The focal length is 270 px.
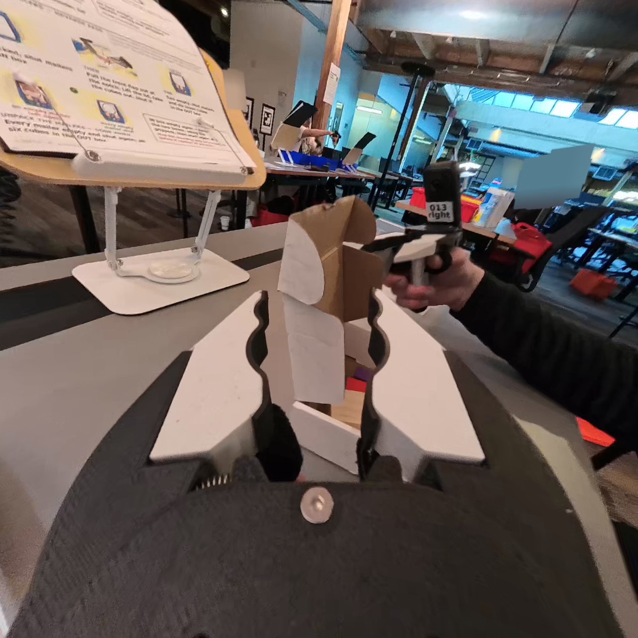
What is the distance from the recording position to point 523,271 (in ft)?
6.740

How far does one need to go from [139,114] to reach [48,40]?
0.294ft

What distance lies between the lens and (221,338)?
0.097 metres

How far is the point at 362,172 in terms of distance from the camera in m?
3.951

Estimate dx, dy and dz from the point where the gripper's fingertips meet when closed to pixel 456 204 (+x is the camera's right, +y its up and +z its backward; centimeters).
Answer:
(18.8, 14.1, -21.5)

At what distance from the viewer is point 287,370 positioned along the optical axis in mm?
330

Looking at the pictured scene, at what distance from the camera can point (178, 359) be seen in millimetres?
88

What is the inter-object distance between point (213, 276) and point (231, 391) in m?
0.436

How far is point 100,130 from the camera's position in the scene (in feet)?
0.967

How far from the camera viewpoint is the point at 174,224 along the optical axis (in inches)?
104.39

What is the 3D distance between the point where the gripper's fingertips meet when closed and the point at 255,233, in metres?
0.630

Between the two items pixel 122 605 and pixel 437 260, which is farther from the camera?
pixel 437 260

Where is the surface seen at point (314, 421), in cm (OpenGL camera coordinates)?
(-0.4, -8.9, -23.3)

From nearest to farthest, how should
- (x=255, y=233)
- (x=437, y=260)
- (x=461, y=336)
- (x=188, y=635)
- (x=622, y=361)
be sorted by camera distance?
(x=188, y=635)
(x=437, y=260)
(x=622, y=361)
(x=461, y=336)
(x=255, y=233)

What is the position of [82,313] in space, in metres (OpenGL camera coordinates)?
(-0.297, 0.007, -0.336)

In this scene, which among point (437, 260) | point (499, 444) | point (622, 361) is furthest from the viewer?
point (622, 361)

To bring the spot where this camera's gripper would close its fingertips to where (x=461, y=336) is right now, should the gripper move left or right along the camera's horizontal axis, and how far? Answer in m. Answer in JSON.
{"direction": "right", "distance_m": 0.262}

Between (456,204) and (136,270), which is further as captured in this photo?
(136,270)

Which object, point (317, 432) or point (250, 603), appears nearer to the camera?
point (250, 603)

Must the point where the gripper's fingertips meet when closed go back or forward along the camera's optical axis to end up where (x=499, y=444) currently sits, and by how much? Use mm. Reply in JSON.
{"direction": "back", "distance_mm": 89}

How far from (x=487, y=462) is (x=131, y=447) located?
0.267 ft

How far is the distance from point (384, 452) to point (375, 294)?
0.072 metres

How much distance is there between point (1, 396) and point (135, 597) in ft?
1.036

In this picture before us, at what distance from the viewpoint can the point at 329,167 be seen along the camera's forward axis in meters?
3.226

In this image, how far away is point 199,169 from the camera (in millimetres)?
352

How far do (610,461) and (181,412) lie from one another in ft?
3.447

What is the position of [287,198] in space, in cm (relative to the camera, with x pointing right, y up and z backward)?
(-34.4, 130.5, -290.0)
